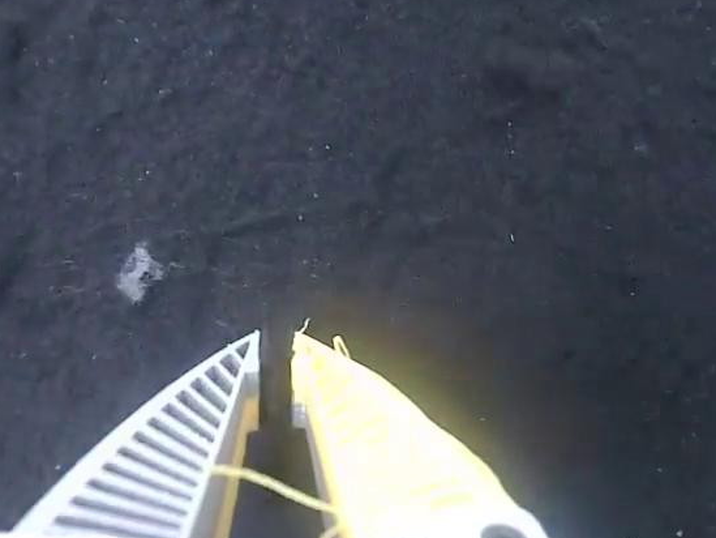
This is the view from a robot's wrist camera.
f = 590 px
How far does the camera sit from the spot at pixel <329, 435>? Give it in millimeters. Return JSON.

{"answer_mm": 99}

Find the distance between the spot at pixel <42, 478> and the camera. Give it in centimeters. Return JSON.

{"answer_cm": 12.7}

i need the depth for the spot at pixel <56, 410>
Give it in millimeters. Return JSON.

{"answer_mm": 132}

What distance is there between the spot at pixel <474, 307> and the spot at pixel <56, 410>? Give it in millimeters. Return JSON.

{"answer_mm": 101}

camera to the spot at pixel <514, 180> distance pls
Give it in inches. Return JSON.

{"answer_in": 6.2}

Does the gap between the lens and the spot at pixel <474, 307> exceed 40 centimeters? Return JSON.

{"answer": false}

